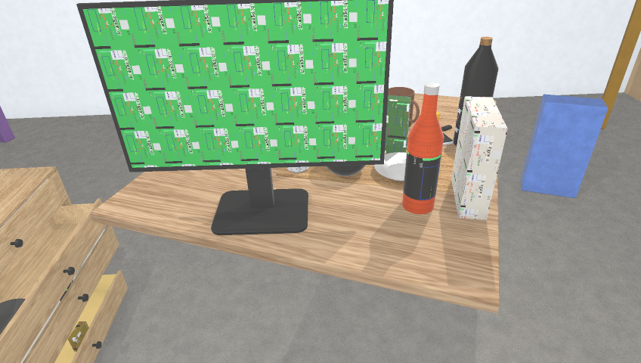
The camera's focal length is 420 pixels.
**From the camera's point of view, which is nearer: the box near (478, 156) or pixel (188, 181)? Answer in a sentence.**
Comparing the box near (478, 156) with pixel (188, 181), the nearer to the camera is the box near (478, 156).

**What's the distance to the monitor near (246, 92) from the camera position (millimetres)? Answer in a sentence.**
The monitor near (246, 92) appears at a camera distance of 846 mm.

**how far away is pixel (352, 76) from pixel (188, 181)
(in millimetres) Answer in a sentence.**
Pixel (188, 181) and pixel (352, 76) sit about 562 mm from each other.

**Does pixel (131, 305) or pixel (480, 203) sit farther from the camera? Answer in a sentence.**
In terms of distance to the camera, between pixel (131, 305) and pixel (480, 203) the larger belongs to pixel (131, 305).

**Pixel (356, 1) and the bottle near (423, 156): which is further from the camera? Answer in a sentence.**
Measured from the camera, the farther of pixel (356, 1) and the bottle near (423, 156) is the bottle near (423, 156).

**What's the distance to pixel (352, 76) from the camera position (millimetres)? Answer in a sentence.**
Relative to the camera, pixel (352, 76) sits at a depth of 831 mm.

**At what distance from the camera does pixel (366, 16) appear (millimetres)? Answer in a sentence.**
The estimated depth of pixel (366, 16) from the camera is 771 mm.

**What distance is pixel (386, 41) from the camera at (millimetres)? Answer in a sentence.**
The distance from the camera to pixel (386, 41) is 796 mm.

